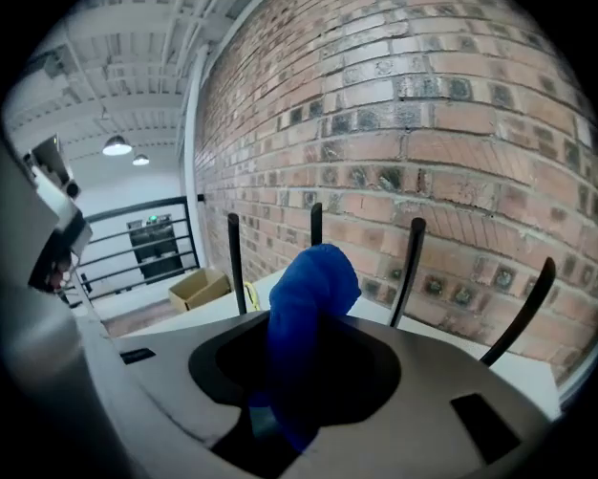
From the viewpoint of this photo, the spot at pixel (212,172) is 1020 millimeters away.
Along the camera's viewing axis, the spot at pixel (225,324) is 70 millimeters out.
From the lens, the spot at pixel (222,189) is about 910 millimeters away.
The camera is separated from the spot at pixel (376,228) by 287 millimeters.
